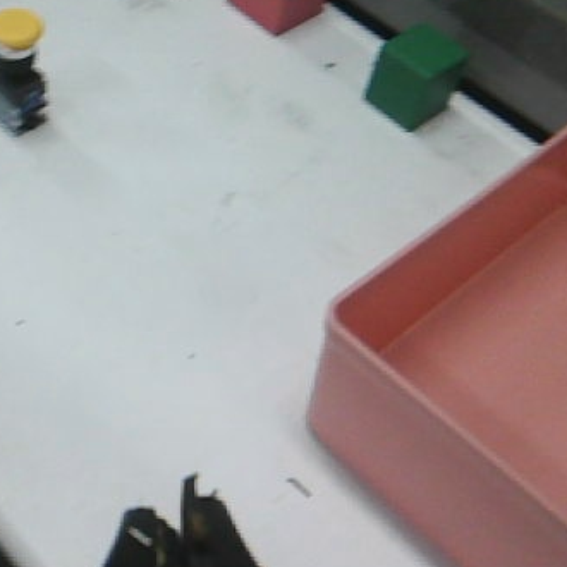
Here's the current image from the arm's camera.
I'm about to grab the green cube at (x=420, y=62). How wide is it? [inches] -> 2.4 inches.
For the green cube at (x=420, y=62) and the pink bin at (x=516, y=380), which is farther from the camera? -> The green cube.
